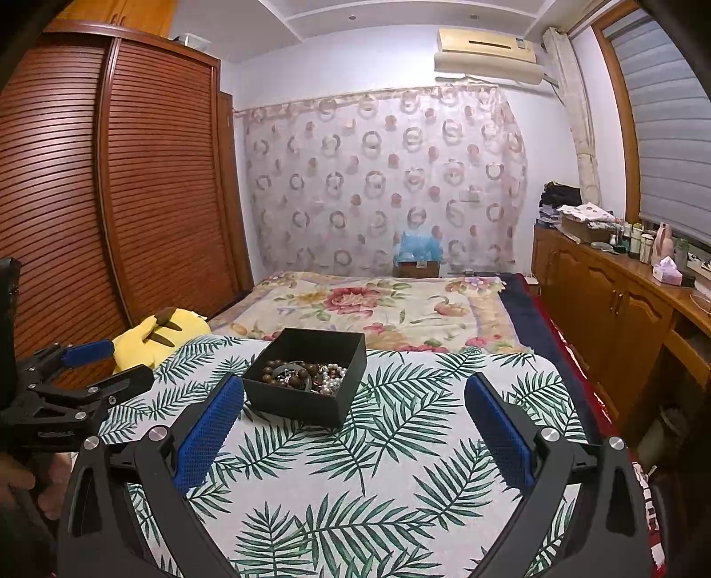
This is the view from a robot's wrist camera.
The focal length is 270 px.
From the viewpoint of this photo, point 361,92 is 1.7 meters away.
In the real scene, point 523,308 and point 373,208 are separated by 1.4 meters, point to point.
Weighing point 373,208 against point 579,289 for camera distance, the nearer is point 579,289.
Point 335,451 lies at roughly 0.3 meters from the camera.
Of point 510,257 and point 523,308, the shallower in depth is point 523,308.
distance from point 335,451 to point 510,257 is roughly 2.2 meters
